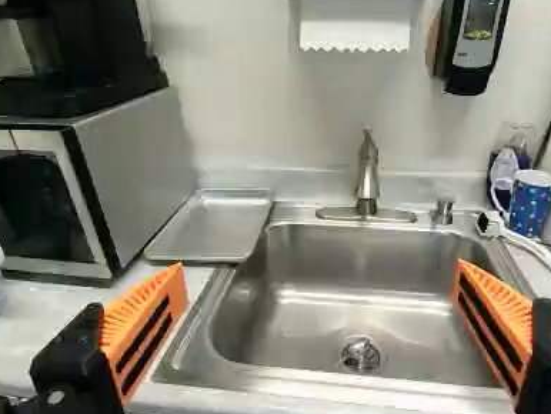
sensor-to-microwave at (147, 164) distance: 803 mm
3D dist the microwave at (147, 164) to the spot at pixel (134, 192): 75 mm
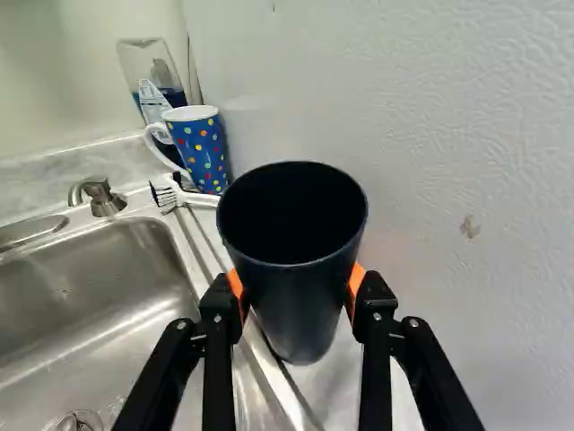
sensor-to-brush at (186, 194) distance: 368 mm
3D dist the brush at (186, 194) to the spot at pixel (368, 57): 336 mm
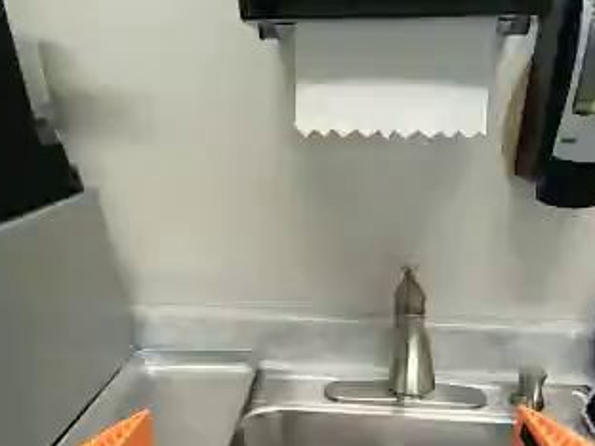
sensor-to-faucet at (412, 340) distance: 638 mm
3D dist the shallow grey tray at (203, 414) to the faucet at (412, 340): 337 mm
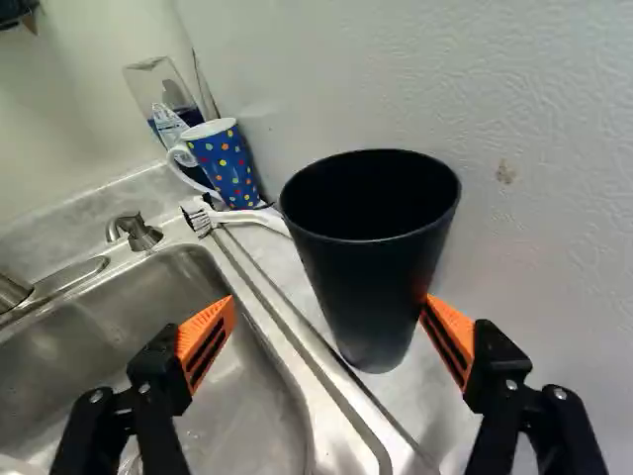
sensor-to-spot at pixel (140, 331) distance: 417 mm
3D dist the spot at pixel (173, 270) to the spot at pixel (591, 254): 498 mm
